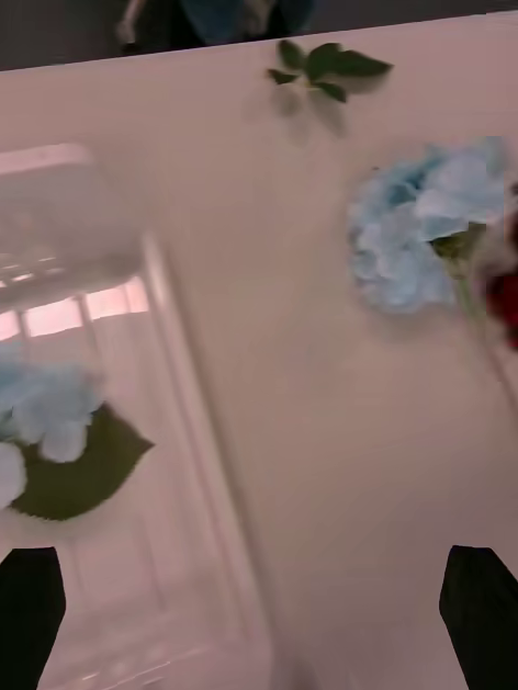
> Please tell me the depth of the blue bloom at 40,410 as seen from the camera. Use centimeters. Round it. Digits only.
33
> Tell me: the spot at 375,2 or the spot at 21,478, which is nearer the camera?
spot at 21,478
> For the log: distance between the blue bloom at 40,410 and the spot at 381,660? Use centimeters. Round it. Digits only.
34
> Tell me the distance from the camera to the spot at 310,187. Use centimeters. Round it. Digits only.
42
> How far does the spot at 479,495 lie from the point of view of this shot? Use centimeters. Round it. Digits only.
39
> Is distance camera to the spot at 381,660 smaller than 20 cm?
No.
